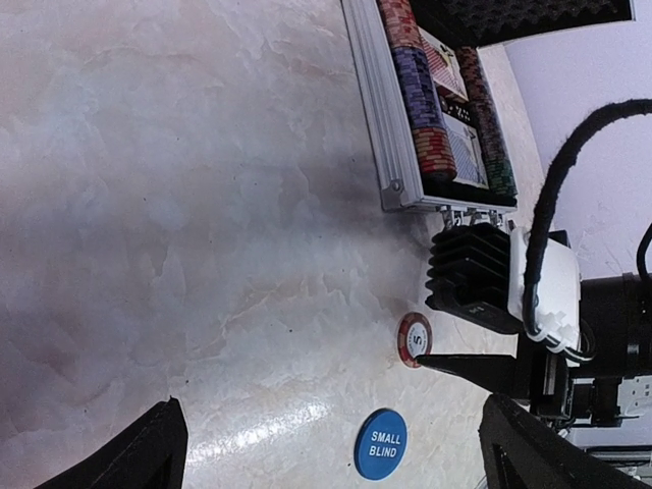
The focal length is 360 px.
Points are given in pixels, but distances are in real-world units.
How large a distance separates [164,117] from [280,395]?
146mm

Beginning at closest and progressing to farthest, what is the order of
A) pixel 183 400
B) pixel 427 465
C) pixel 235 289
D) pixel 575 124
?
1. pixel 183 400
2. pixel 235 289
3. pixel 427 465
4. pixel 575 124

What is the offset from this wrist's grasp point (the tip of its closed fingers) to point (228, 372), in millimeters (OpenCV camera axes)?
(-46, 7, 59)

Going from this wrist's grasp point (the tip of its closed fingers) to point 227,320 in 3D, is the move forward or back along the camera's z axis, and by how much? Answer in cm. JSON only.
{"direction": "forward", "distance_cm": 6.3}

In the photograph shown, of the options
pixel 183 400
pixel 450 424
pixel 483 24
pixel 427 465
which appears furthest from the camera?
pixel 483 24

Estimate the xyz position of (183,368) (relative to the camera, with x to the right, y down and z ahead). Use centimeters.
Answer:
(-6.1, 5.2, 13.9)

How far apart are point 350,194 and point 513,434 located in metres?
0.175

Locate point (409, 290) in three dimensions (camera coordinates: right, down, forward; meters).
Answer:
(0.058, 0.032, 0.251)

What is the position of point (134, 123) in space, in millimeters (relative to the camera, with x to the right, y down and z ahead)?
(-86, -55, 139)

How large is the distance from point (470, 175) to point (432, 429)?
21.5cm

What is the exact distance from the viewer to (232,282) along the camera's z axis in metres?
0.162

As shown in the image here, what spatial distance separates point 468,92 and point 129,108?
0.326 meters

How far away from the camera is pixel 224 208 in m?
0.166

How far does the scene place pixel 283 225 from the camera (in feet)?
0.614

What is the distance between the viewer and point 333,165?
22.0cm

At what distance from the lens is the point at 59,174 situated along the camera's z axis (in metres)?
0.115

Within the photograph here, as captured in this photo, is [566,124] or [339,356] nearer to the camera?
[339,356]

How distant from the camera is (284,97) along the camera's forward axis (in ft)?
0.661

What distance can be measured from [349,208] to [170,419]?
165 millimetres

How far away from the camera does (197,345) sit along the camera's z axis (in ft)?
0.477

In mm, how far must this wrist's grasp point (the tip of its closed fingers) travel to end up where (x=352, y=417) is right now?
117

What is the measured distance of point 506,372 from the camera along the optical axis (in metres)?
0.159

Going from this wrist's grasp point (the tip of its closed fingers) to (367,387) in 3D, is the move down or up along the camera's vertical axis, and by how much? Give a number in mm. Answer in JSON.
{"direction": "down", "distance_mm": 37}

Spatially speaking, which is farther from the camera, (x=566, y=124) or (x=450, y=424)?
(x=566, y=124)

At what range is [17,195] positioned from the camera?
10.2cm

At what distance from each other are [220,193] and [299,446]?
136mm

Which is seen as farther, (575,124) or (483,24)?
(575,124)
